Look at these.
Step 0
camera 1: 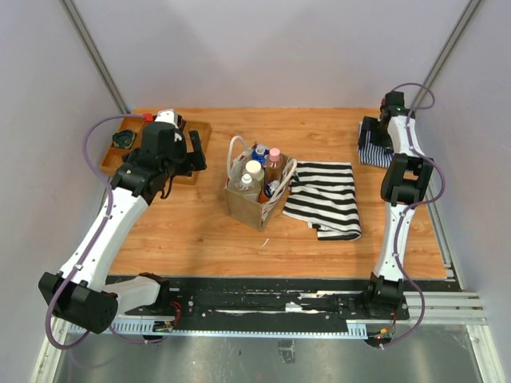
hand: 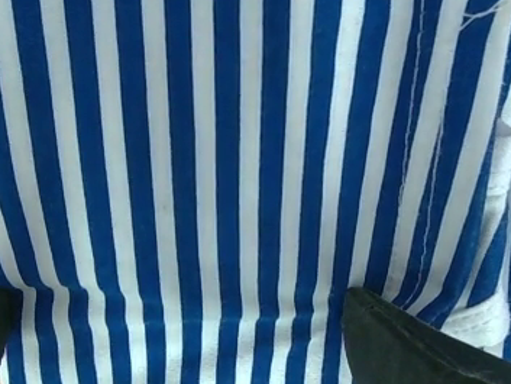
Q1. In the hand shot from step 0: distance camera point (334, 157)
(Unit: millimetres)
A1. approx. 130 mm

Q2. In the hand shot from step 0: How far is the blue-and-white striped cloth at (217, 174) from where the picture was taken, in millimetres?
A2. approx. 130 mm

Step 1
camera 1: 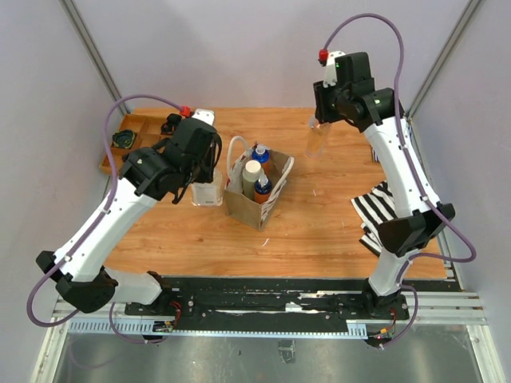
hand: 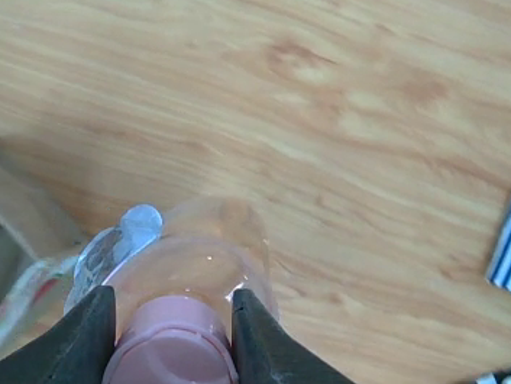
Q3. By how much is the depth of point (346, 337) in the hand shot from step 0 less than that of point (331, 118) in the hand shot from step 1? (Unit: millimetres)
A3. 344 mm

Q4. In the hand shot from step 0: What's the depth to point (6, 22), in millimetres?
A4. approx. 116 mm

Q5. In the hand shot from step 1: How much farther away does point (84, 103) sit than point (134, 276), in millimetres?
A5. approx. 317 mm

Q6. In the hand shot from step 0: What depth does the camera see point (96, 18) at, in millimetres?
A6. approx. 118 mm

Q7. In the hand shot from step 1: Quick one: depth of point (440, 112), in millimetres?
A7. approx. 504 mm

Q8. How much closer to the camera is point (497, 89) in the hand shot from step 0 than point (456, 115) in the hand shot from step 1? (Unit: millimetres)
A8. 383 mm

